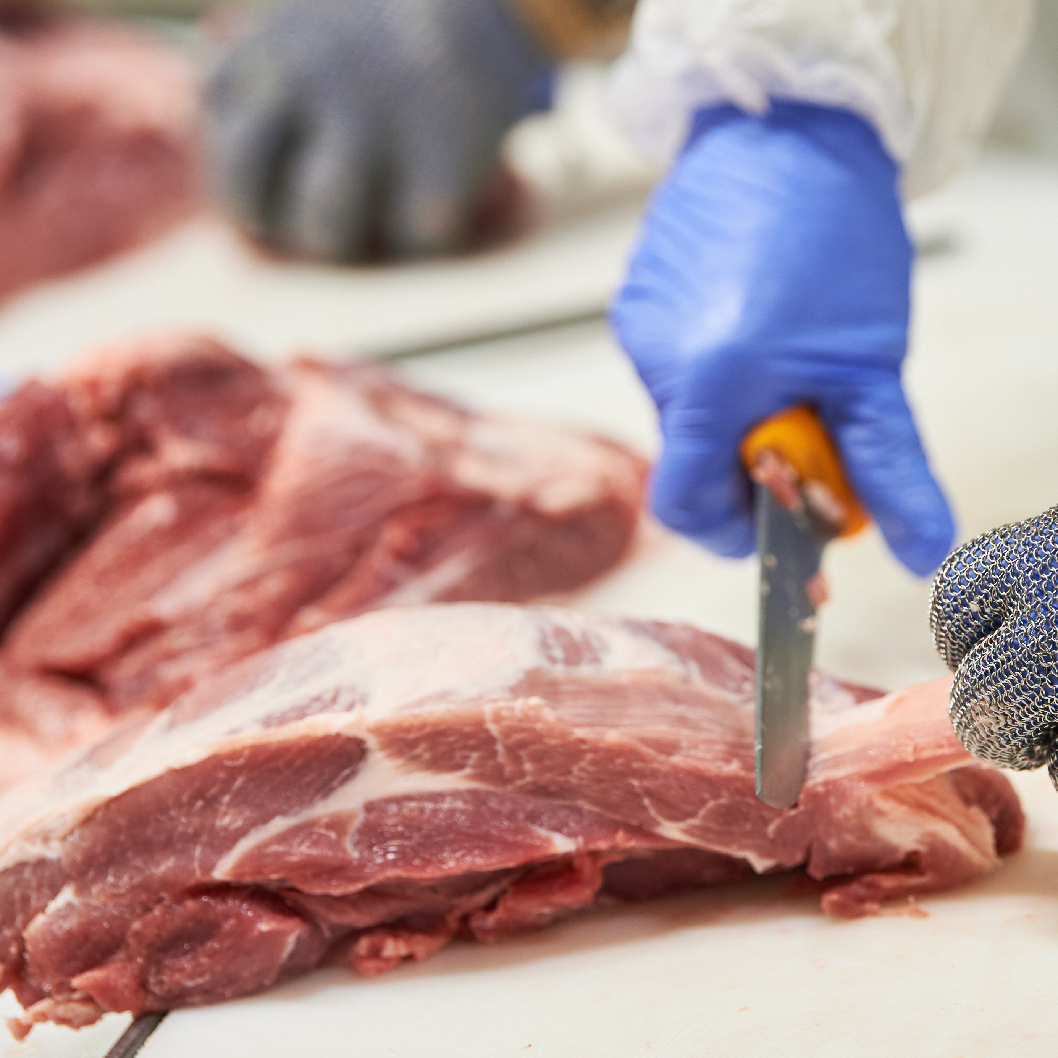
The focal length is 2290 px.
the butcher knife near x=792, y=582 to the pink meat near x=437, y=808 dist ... 13.0 cm
